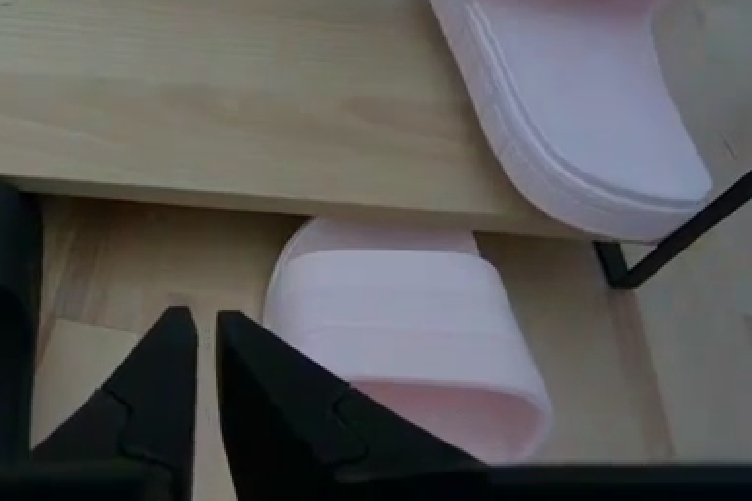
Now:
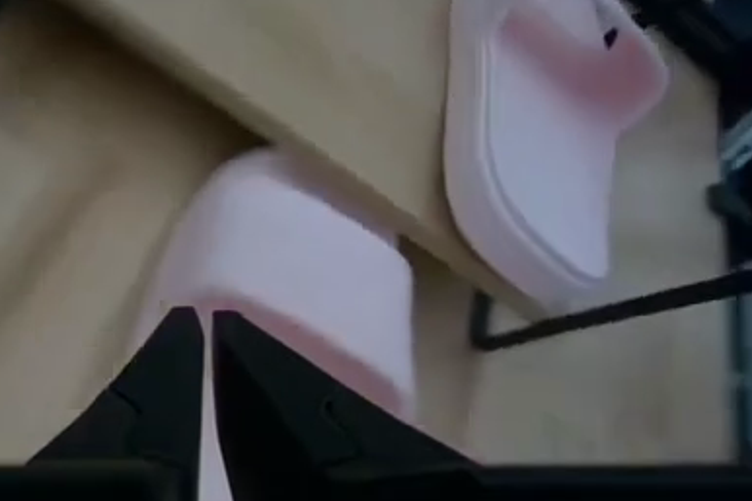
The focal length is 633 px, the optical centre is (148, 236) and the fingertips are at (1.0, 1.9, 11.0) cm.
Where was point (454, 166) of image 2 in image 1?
[501, 147]
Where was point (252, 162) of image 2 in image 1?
[301, 238]
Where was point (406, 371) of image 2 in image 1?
[523, 370]
